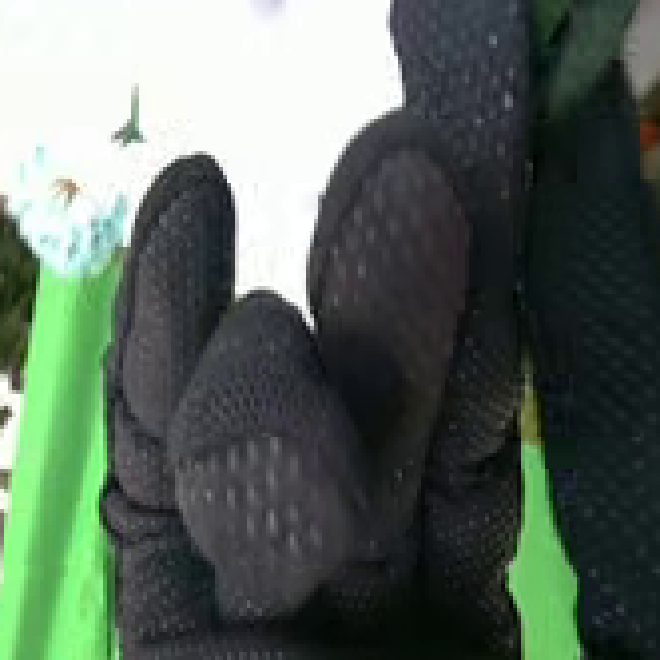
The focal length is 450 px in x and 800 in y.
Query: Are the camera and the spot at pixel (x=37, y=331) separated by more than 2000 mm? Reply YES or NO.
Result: NO.
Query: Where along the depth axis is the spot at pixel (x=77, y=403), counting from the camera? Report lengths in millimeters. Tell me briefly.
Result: Approximately 1171 mm.
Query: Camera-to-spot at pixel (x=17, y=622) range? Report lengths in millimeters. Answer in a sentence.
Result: The camera is 1121 mm from the spot at pixel (x=17, y=622).
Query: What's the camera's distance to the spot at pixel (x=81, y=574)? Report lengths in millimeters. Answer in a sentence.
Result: The camera is 1142 mm from the spot at pixel (x=81, y=574).
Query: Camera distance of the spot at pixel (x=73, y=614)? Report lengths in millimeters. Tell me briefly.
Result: Approximately 1134 mm.
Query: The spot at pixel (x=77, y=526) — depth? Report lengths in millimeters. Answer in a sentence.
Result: That's 1168 mm.
